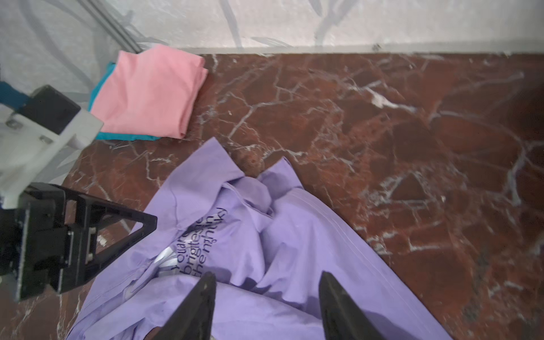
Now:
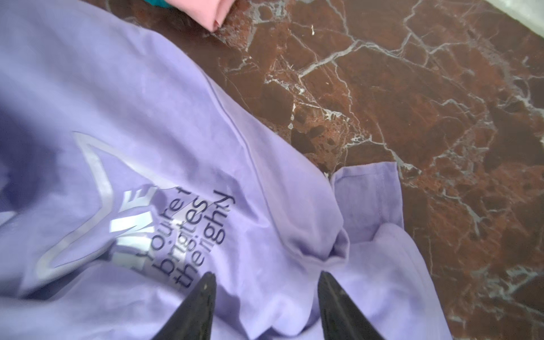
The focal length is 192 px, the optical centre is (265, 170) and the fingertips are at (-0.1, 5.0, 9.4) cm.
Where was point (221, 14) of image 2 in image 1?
[183, 128]
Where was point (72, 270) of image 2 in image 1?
[141, 287]
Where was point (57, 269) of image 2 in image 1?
[134, 290]
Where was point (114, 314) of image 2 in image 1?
[159, 294]
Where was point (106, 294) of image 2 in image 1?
[154, 287]
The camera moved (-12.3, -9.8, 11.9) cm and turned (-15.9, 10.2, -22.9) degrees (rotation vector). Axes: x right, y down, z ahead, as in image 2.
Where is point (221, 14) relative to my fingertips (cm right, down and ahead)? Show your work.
Same point in image 1: (183, 128)
Lens distortion: small
Without the rotation = (183, 128) rotated by (15.9, -10.2, 22.9) degrees = (166, 15)
Disparity in x = 166 - 221 = -55 px
Pixels from centre = 166 - 265 = -99 px
Depth = (focal length * move right - pixels from centre * move ahead) / disparity = (192 * (-12.3) - (-99) * 11.9) / (-55) = (-2361.6 - (-1178.1)) / (-55) = -1183.5 / (-55) = 21.5 cm
Right of the camera ≈ -4.9 cm
Down from the camera ≈ -16.5 cm
Offset = (right, down, depth) - fingertips = (-4.9, -16.5, 21.5) - (-0.1, 5.0, 9.4) = (-4.8, -21.5, 12.1) cm
Is that point where the fingertips would close? no
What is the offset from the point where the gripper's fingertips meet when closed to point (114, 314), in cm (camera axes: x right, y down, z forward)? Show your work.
Same point in image 1: (159, 294)
Lens distortion: small
Without the rotation = (159, 294) rotated by (15.9, -10.2, 22.9) degrees = (91, 185)
Disparity in y = 185 - 314 = -129 px
Pixels from centre = 185 - 170 = 15 px
Depth = (focal length * move down - pixels from centre * move ahead) / disparity = (192 * (-9.8) - 15 * 11.9) / (-129) = (-1881.6 - 178.5) / (-129) = -2060.1 / (-129) = 16.0 cm
Right of the camera ≈ -12.6 cm
Down from the camera ≈ 11.2 cm
Offset = (right, down, depth) - fingertips = (-12.6, 11.2, 16.0) - (-0.1, 5.0, 9.4) = (-12.5, 6.2, 6.6) cm
Is that point where the fingertips would close? no
